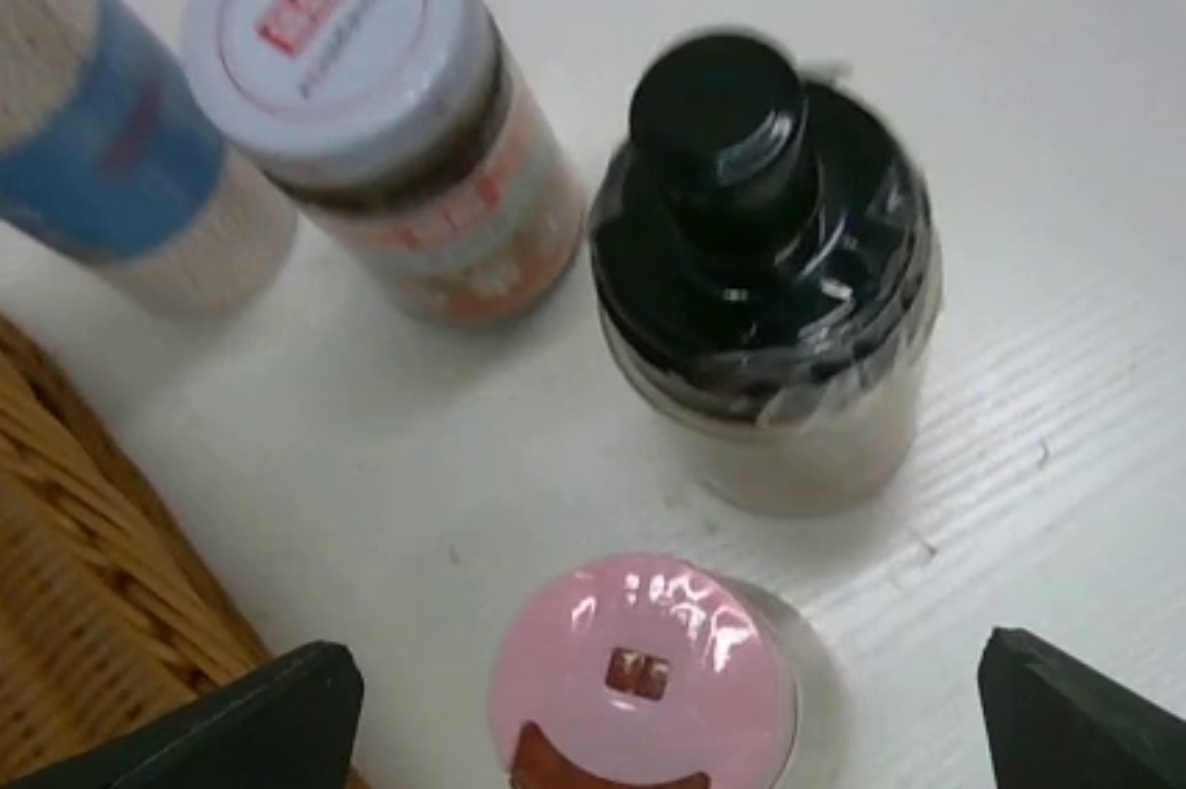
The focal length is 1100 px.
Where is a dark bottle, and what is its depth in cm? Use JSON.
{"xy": [762, 262], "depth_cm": 16.6}
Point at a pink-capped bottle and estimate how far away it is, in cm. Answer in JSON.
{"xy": [642, 698], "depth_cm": 16.0}
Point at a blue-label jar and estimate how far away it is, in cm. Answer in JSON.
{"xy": [1, 95], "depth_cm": 22.1}
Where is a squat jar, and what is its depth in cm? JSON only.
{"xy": [340, 26], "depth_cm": 21.4}
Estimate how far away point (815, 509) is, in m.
0.264
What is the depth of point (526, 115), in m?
0.246
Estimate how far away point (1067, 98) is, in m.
0.292
